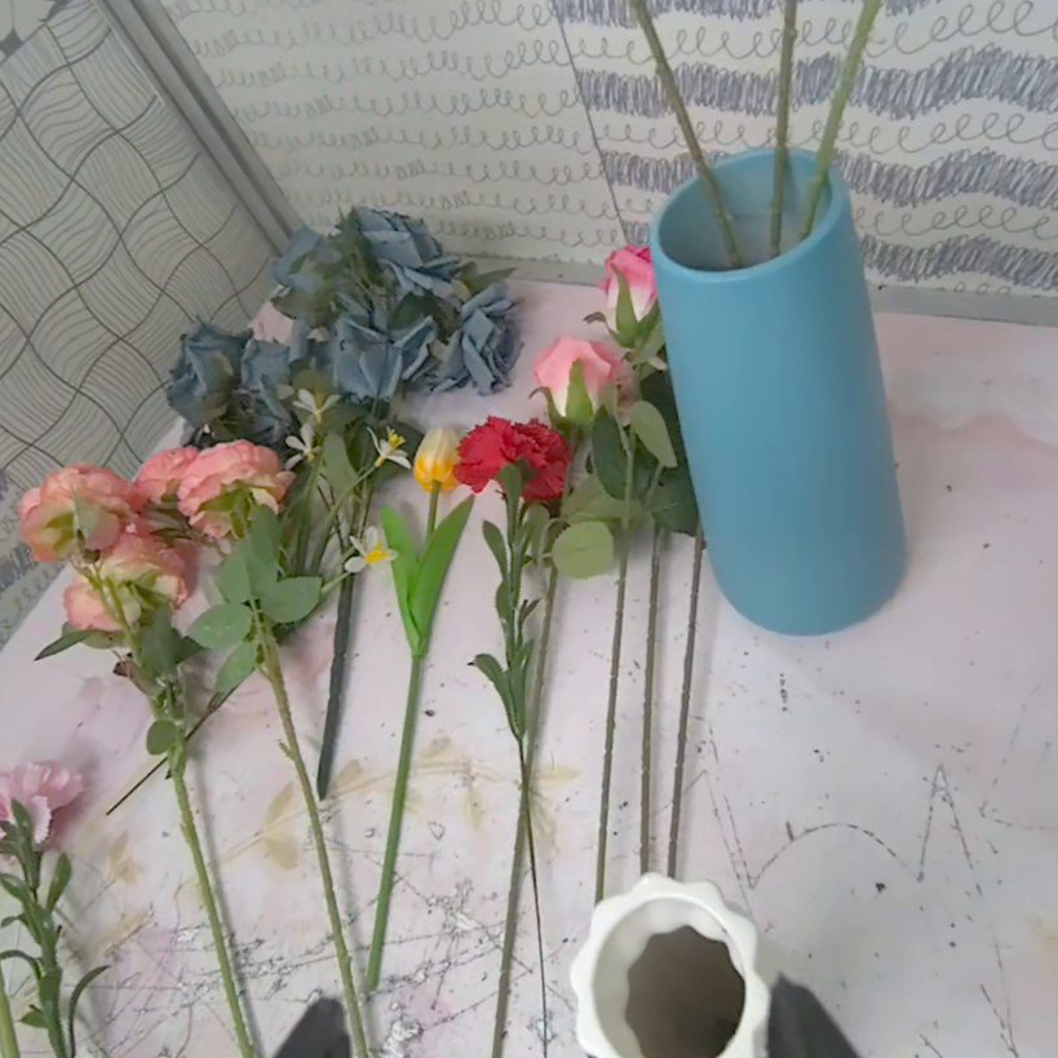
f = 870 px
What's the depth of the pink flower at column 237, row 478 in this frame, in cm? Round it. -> 59 cm
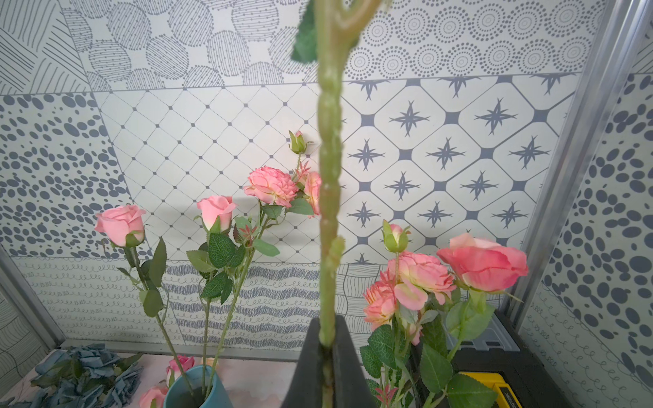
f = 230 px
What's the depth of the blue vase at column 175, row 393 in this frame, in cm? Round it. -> 34 cm
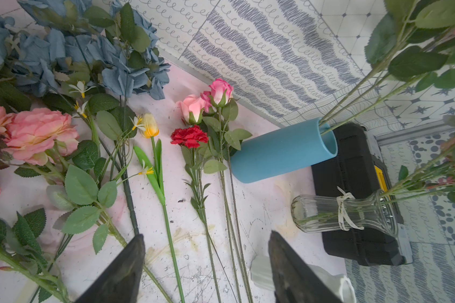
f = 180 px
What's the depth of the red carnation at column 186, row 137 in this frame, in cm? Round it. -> 33 cm
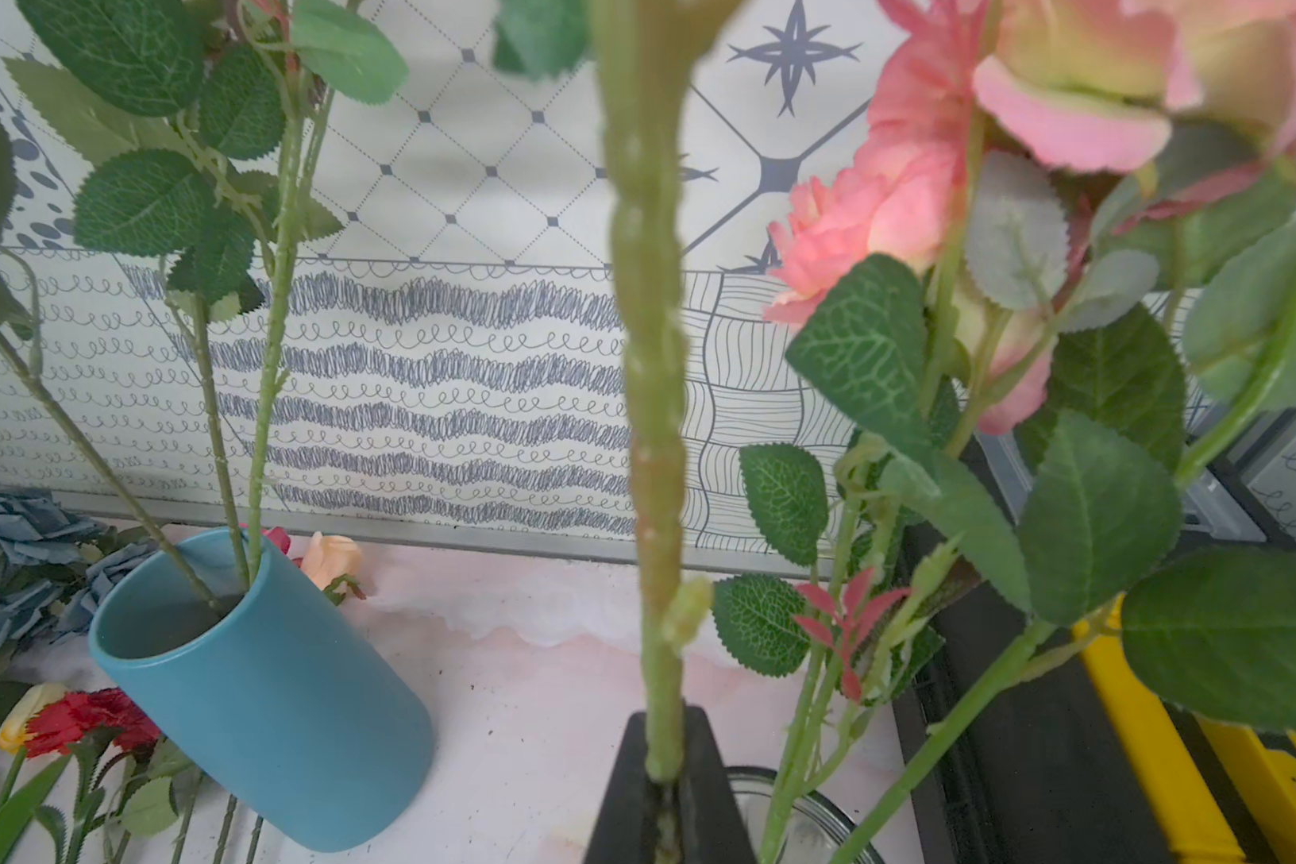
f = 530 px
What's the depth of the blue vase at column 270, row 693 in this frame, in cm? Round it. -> 25 cm
